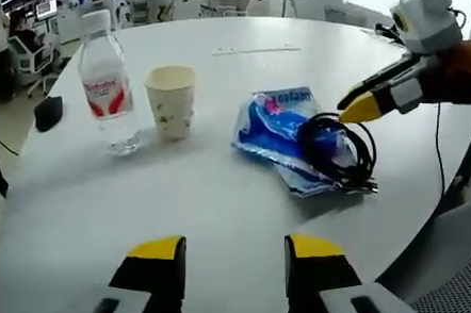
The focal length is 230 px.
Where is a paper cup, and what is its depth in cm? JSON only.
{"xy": [163, 77], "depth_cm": 28.2}
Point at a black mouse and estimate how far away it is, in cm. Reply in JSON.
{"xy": [50, 111], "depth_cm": 29.9}
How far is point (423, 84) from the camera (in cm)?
15.7
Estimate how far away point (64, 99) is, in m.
0.37
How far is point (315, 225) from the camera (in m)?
0.20
